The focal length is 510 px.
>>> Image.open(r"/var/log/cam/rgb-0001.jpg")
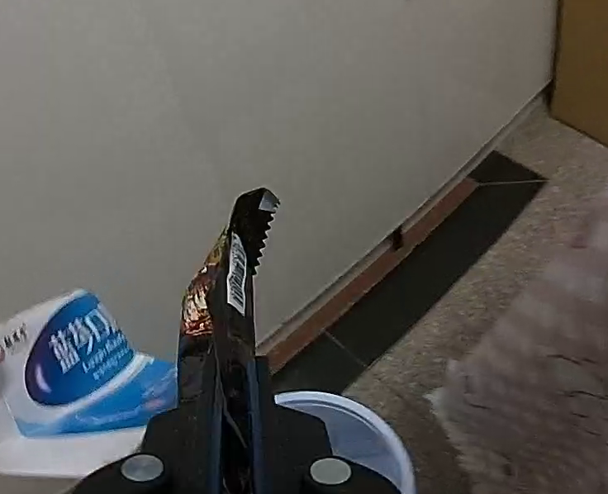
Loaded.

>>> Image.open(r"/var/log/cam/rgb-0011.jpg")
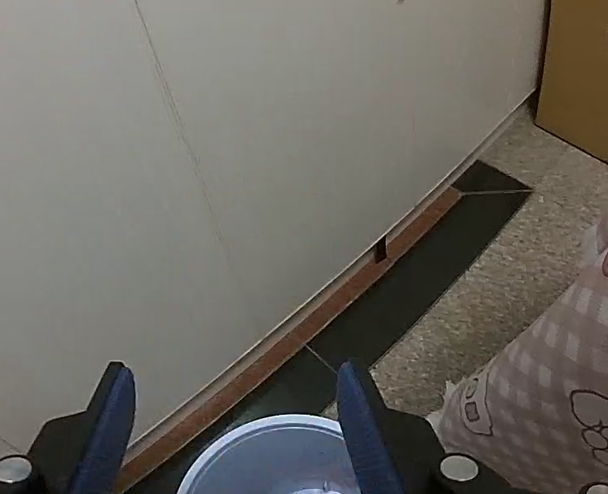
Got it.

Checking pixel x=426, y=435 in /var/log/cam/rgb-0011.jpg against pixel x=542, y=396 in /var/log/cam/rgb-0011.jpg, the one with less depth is pixel x=426, y=435 in /var/log/cam/rgb-0011.jpg.
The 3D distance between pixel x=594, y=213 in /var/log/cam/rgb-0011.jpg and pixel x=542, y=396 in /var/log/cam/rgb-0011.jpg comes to 89 cm.
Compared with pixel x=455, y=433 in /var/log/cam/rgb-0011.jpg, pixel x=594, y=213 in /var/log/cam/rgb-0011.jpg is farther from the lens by 58 cm.
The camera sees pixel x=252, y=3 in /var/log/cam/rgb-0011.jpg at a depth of 47 cm.
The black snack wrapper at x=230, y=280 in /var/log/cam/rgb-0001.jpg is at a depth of 14 cm.
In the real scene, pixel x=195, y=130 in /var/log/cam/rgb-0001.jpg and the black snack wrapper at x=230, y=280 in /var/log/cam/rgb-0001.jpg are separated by 43 cm, point to point.
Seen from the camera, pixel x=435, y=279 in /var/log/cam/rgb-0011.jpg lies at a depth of 95 cm.
